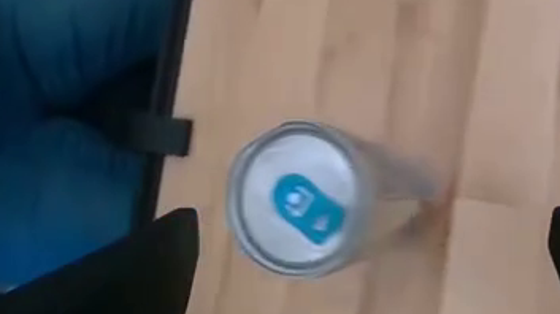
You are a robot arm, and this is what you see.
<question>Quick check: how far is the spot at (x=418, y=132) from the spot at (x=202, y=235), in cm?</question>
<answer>Roughly 14.7 centimetres in a straight line.</answer>
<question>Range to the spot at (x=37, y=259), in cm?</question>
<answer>Depth: 51.7 centimetres.</answer>
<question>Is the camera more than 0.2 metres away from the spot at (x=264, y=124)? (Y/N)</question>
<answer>Y</answer>
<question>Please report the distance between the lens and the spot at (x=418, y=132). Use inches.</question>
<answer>I'd estimate 10.8 inches.</answer>
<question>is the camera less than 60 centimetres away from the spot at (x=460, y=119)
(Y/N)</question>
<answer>Y</answer>
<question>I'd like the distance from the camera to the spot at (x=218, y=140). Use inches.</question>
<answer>Somewhere near 13.0 inches.</answer>
